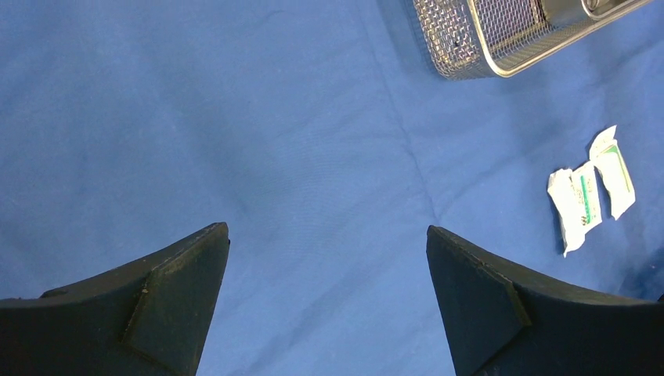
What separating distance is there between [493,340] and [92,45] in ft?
0.876

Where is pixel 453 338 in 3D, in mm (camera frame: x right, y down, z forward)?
(43, 52, 117)

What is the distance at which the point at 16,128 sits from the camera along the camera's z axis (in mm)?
201

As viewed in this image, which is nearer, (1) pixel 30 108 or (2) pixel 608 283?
(1) pixel 30 108

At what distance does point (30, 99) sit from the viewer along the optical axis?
7.99 inches

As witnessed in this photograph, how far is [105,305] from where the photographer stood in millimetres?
69

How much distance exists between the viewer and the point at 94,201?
22.1 centimetres

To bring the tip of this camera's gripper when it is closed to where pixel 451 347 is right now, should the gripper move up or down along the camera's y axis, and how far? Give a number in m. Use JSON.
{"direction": "down", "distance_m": 0.038}

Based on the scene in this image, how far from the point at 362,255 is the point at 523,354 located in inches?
9.37

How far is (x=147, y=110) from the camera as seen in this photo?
0.754 ft

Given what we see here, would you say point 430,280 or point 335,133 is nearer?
point 335,133

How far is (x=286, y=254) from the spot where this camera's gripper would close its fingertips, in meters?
0.140

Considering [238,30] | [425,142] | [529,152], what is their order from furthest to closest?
[529,152] → [425,142] → [238,30]

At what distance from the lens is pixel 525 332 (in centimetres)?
7.5

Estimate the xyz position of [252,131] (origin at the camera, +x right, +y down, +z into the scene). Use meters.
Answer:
(-0.061, -0.046, 0.261)

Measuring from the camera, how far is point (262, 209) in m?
0.269

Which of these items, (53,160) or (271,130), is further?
(271,130)

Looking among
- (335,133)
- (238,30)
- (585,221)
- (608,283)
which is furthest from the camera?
(608,283)

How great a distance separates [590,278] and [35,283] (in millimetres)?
617

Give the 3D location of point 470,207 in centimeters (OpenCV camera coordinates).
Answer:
(14.9, 1.8, 36.4)

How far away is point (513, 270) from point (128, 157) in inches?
9.26

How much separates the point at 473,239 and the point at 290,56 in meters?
0.267

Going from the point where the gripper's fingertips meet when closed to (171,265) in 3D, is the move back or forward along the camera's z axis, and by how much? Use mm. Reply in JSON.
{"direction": "back", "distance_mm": 52}

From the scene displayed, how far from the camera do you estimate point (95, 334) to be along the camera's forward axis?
6.6 cm

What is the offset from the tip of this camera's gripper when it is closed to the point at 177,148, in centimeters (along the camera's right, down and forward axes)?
(-10.7, -4.8, 9.0)

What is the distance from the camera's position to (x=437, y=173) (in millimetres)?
341
